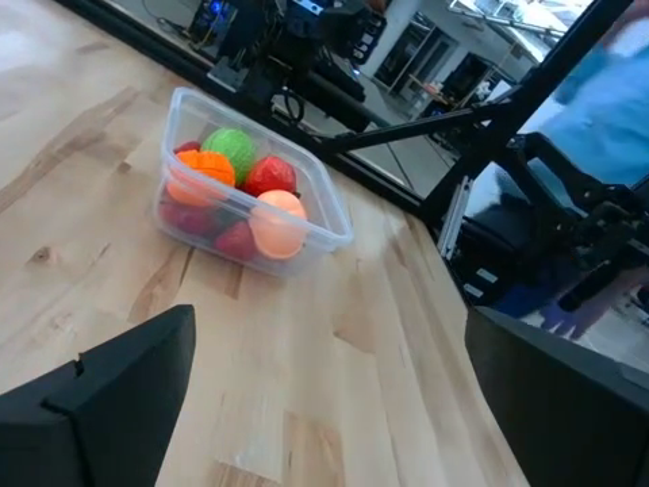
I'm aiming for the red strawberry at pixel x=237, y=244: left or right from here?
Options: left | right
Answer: left
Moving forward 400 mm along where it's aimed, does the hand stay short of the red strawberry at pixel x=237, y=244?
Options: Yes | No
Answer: No
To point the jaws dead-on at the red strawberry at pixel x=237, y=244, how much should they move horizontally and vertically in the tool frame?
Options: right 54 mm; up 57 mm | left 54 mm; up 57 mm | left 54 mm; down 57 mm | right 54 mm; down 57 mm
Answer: left 54 mm; down 57 mm
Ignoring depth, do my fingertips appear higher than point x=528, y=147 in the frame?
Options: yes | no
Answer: no
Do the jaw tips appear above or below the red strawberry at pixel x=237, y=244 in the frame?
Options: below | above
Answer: below
